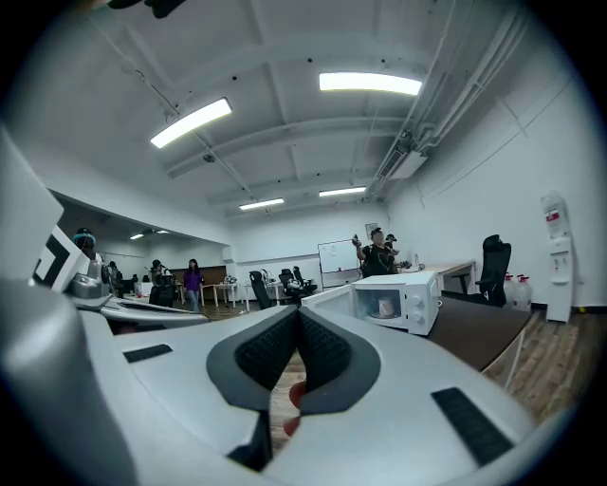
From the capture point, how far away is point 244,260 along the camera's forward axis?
484.1cm

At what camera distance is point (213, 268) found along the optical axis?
15.860 ft

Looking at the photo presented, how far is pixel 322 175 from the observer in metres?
3.656

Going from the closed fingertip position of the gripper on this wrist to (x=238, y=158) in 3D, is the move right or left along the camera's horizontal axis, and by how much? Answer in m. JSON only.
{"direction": "left", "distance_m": 1.367}

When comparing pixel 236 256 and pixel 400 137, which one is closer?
pixel 400 137

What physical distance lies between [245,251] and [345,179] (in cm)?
399.3

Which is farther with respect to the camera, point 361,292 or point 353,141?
point 353,141

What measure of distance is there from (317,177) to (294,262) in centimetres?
275.3

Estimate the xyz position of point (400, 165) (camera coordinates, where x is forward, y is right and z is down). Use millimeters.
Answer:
(2492, 2084, -1546)

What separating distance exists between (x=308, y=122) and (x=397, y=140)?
1850 millimetres

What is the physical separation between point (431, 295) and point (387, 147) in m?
3.467

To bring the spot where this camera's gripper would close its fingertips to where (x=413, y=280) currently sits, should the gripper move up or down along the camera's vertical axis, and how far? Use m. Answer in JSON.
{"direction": "down", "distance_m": 0.142}

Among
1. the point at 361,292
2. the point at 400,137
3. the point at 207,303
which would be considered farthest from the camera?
the point at 207,303

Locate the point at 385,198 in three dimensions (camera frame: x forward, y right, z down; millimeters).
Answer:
(4587, 2963, -1418)

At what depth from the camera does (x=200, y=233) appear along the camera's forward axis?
3.609 meters

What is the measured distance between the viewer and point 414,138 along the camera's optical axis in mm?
1915

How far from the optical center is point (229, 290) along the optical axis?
4.575m

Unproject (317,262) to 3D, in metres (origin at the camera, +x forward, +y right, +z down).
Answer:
(4.663, 0.497, 0.782)

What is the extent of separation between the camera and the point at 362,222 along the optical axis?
4650 millimetres

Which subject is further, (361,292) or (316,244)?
(316,244)

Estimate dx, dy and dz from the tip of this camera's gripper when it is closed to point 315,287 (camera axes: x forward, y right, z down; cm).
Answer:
(417.4, 41.4, 144.0)

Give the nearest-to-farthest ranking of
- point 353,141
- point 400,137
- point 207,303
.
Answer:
point 400,137
point 353,141
point 207,303

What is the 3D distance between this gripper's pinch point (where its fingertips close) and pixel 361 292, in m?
0.897

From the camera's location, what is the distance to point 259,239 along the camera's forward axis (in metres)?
4.908

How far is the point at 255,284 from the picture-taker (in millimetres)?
1888

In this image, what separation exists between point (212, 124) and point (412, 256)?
545.9 centimetres

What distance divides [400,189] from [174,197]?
612.9 cm
